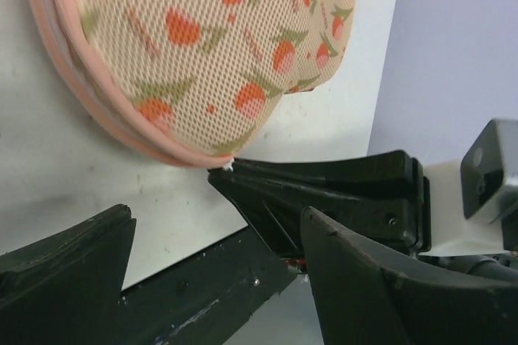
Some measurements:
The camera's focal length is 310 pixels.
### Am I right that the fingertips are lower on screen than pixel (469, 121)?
Yes.

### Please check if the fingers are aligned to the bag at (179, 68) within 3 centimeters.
No

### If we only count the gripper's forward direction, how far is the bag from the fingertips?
6.0 centimeters from the fingertips.

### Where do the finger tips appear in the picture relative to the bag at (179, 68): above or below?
In the picture, the finger tips are below the bag at (179, 68).

